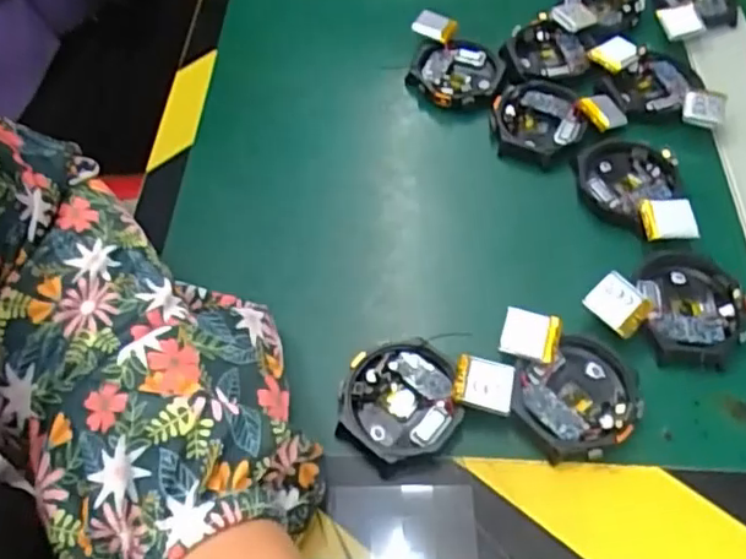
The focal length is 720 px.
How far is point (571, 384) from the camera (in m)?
0.290
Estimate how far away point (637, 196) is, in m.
0.352
